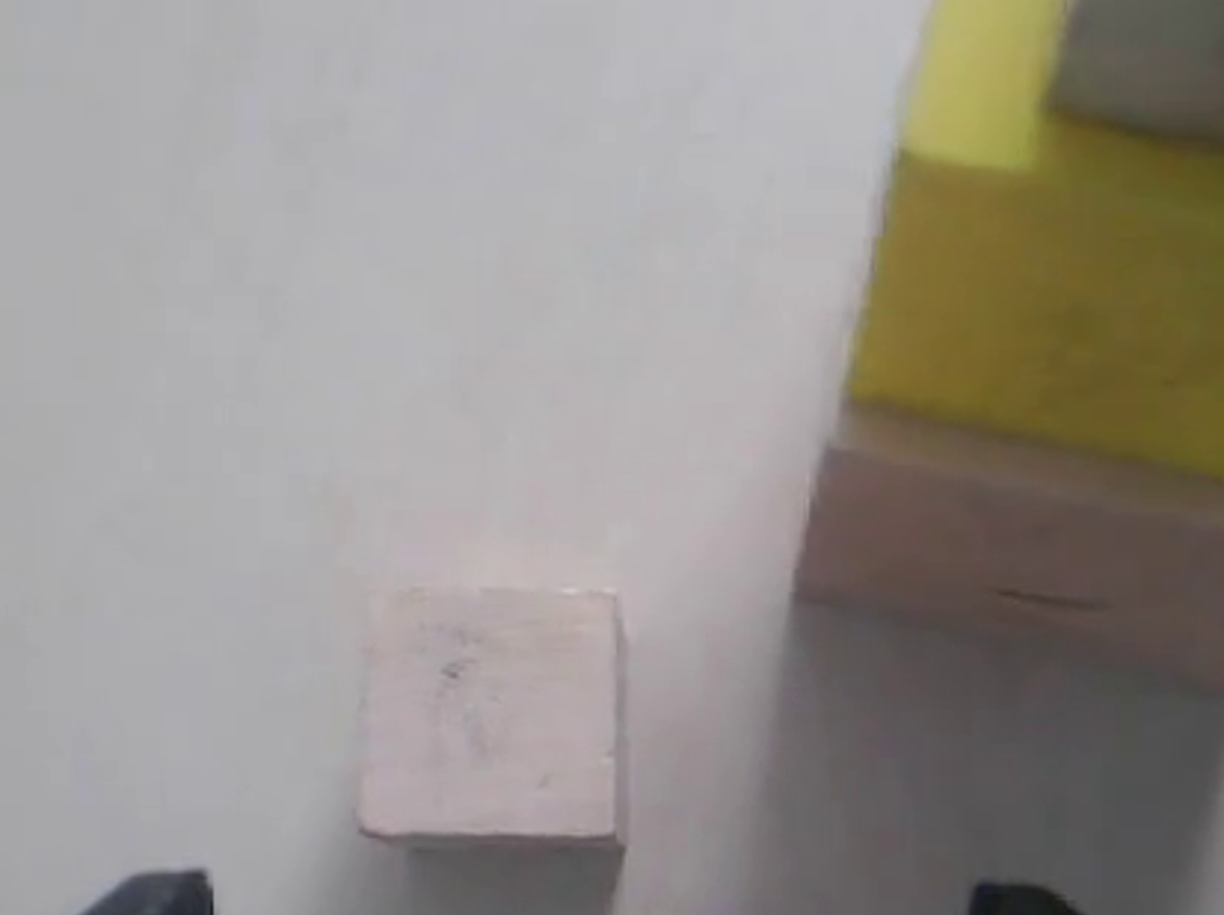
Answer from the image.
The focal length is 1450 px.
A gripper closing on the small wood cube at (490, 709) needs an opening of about 4.0 centimeters.
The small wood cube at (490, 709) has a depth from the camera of 22.6 centimeters.
